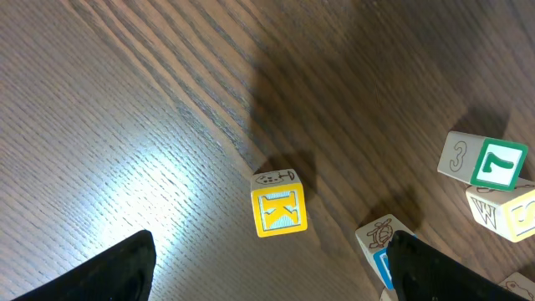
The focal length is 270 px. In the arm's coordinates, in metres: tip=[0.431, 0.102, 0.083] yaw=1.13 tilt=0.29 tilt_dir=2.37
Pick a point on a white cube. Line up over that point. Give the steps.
White cube: at (374, 234)
Where the gripper would land: (257, 191)
Offset right in the image: about 0.080 m
Offset up in the image: about -0.038 m
Image right, in the arm's axes = (cos(yaw), sin(yaw)) = (cos(1.13), sin(1.13)) = (0.427, 0.904)
Image up, in the arm's axes = (-sin(yaw), cos(yaw)) = (-0.904, 0.427)
Move = offset right * image right + offset up * image up = 0.080 * (0.427, 0.904) + (-0.038) * (-0.904, 0.427) = (0.069, 0.056) m
New position = tip + move = (0.431, 0.102) + (0.069, 0.056) = (0.500, 0.158) m
Length of the move = sqrt(0.069^2 + 0.056^2) = 0.089 m
Lined up already (within 0.02 m)? 0.089 >= 0.02, so no
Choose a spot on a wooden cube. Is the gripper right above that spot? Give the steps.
Wooden cube: at (277, 195)
Where the gripper would land: (257, 191)
Offset right in the image: about 0.012 m
Offset up in the image: about -0.001 m
Image right, in the arm's axes = (cos(yaw), sin(yaw)) = (cos(1.13), sin(1.13)) = (0.427, 0.904)
Image up, in the arm's axes = (-sin(yaw), cos(yaw)) = (-0.904, 0.427)
Move = offset right * image right + offset up * image up = 0.012 * (0.427, 0.904) + (-0.001) * (-0.904, 0.427) = (0.006, 0.010) m
New position = tip + move = (0.431, 0.102) + (0.006, 0.010) = (0.437, 0.112) m
Length of the move = sqrt(0.006^2 + 0.010^2) = 0.012 m
Lined up (within 0.02 m)? 0.012 < 0.02, so yes
